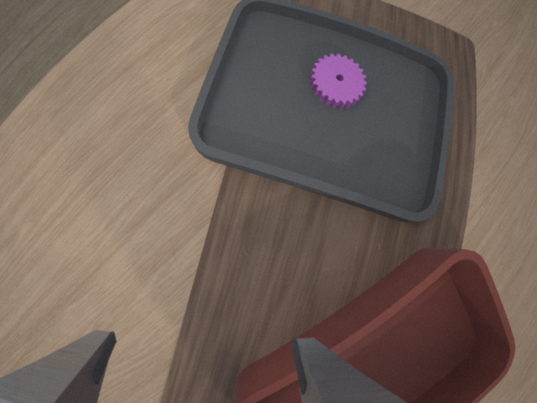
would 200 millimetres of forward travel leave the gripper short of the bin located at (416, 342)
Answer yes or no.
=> No
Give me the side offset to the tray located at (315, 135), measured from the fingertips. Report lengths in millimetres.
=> Right: 80 millimetres
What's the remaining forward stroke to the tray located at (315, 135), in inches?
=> 6.6 inches
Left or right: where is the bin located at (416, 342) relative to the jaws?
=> Right
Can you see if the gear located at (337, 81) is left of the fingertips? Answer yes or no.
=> No
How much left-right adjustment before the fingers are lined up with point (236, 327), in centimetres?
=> Right: 1.5 centimetres
